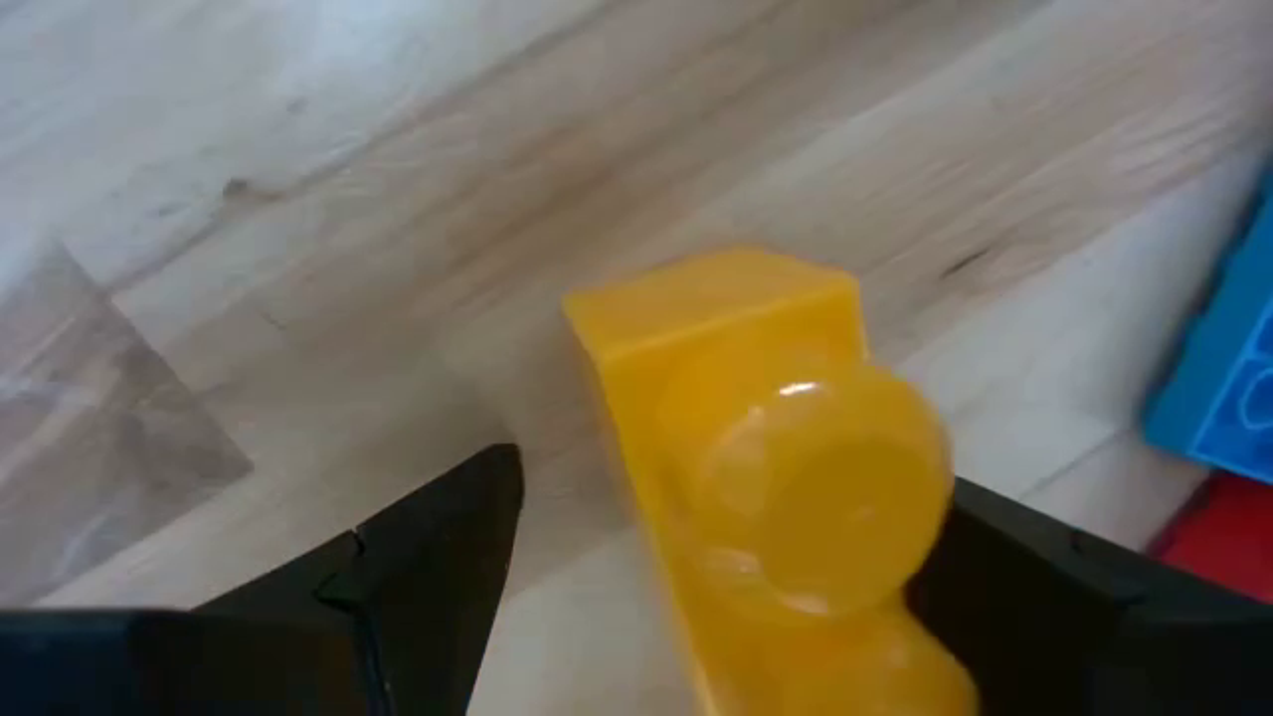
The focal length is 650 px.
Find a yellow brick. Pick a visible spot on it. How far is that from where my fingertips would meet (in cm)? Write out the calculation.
Where the fingertips would meet: pixel (700, 476), depth ~ 11.0 cm
Yellow brick: pixel (766, 468), depth ~ 6.1 cm
Ahead = object depth - fingertip depth = 6.1 - 11.0 = -4.9 cm
Right of the fingertips ~ 0.2 cm
Down from the fingertips ~ -0.9 cm
Total distance = sqrt(ahead**2 + right**2 + down**2) = sqrt((-4.9)**2 + 0.2**2 + (-0.9)**2) = 5.0 cm
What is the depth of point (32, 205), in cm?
8.2
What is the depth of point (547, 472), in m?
0.107
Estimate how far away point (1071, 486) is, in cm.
13.1
